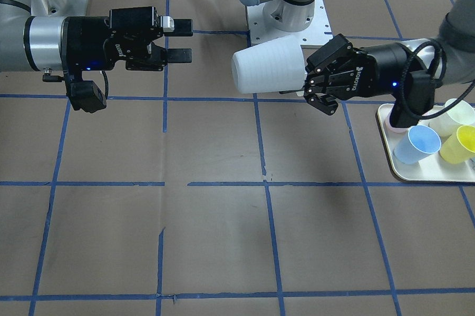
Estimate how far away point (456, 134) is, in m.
0.864
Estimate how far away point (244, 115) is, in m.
0.953
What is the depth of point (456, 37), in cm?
50.9
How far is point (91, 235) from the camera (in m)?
0.790
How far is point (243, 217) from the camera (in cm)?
82.4
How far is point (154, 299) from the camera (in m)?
0.732
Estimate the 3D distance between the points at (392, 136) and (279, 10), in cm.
46.6
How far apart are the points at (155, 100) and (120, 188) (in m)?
0.255
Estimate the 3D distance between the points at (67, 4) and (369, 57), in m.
0.886
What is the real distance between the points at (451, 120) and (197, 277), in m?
0.712
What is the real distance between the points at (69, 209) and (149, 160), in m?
0.208
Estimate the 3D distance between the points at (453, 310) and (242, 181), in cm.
49.4
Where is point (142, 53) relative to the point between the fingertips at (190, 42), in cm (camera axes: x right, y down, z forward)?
-7.0, 1.5, 0.6
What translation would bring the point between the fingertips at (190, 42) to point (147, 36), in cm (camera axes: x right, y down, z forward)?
-5.6, 0.4, -4.9
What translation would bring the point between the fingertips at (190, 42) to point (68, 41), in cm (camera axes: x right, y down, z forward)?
-16.1, 0.9, -3.9
